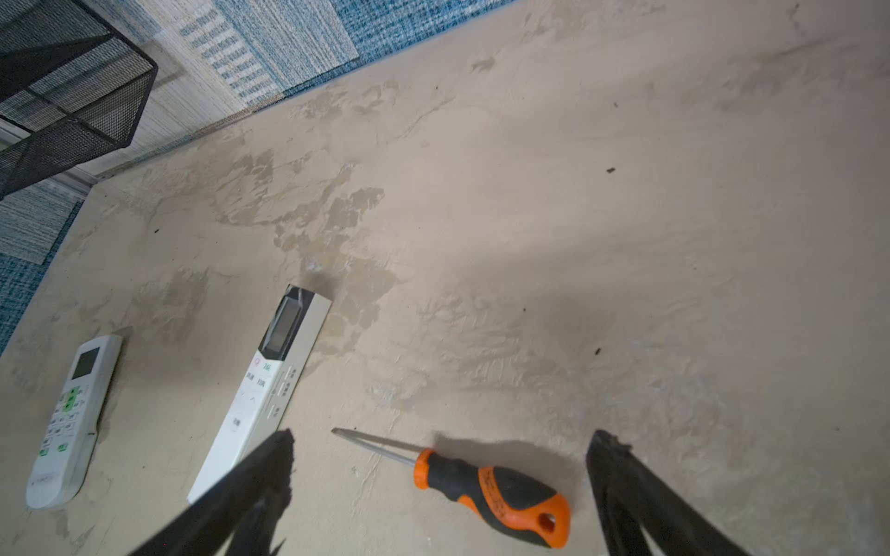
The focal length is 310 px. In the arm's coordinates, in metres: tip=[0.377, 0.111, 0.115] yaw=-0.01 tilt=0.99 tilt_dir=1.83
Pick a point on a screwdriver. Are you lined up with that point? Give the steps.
Screwdriver: at (514, 502)
Where the gripper would land if lowered vertically: (503, 448)
Gap right in the image ≈ 0.008 m
Gap up in the image ≈ -0.021 m
Image right, in the arm's axes = (cos(yaw), sin(yaw)) = (cos(-0.01), sin(-0.01)) = (1.000, -0.010)
Image up, in the arm's axes = (-sin(yaw), cos(yaw)) = (0.010, 1.000)
Move = gap right × image right + gap up × image up = 0.008 × (1.000, -0.010) + (-0.021) × (0.010, 1.000) = (0.008, -0.021) m
Target = tip + move = (0.377, 0.111) + (0.008, -0.021) = (0.385, 0.090) m
Distance to move = √(0.008² + (-0.021)²) = 0.022 m
Lined up (within 0.02 m)? 0.022 ≥ 0.02, so no
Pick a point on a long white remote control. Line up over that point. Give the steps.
Long white remote control: at (69, 441)
Where the gripper would land if lowered vertically: (503, 448)
Gap right in the image ≈ -0.406 m
Gap up in the image ≈ 0.006 m
Image right, in the arm's axes = (cos(yaw), sin(yaw)) = (cos(-0.01), sin(-0.01)) = (1.000, -0.010)
Image up, in the arm's axes = (-sin(yaw), cos(yaw)) = (0.010, 1.000)
Move = gap right × image right + gap up × image up = -0.406 × (1.000, -0.010) + 0.006 × (0.010, 1.000) = (-0.406, 0.010) m
Target = tip + move = (0.377, 0.111) + (-0.406, 0.010) = (-0.029, 0.121) m
Distance to move = √((-0.406)² + 0.010²) = 0.406 m
Lined up before the move (within 0.02 m)? 0.406 ≥ 0.02, so no
